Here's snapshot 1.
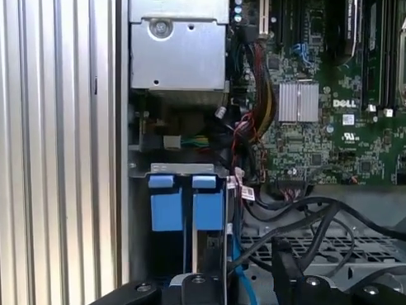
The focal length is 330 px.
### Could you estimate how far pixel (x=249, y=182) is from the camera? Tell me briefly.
Around 12.9 inches.

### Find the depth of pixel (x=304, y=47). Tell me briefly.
Somewhere near 13.5 inches.

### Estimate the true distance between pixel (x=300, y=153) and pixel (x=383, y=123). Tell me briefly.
Approximately 4.0 inches.

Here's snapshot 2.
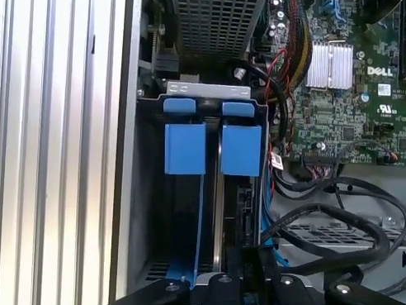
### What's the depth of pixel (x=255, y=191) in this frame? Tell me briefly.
Roughly 6.9 inches.

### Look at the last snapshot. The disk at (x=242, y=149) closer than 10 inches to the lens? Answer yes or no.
yes

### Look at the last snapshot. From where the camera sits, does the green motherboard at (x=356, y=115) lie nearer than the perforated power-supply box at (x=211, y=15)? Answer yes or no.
no

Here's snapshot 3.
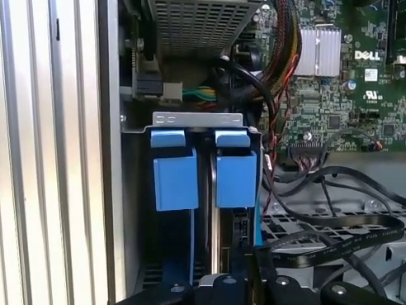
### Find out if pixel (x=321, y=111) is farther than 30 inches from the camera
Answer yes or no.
no

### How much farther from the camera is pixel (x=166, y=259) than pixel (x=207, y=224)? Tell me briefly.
Roughly 3.3 inches farther from the camera.

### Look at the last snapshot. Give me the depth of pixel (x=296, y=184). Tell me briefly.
Its depth is about 12.5 inches.

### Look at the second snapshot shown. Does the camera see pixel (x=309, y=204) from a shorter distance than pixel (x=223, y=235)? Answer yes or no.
no

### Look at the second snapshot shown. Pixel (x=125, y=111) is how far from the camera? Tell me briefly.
6.3 inches, roughly.

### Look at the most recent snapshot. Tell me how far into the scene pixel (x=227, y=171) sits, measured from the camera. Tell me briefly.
Depth: 6.4 inches.

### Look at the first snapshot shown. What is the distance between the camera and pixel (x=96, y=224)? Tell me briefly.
Looks like 15.2 inches.

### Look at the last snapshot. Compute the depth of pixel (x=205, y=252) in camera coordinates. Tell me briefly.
Approximately 7.3 inches.

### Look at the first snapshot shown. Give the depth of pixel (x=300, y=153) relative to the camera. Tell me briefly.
That's 14.3 inches.

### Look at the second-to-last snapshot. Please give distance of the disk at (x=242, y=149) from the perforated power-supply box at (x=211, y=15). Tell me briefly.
About 3.5 inches.

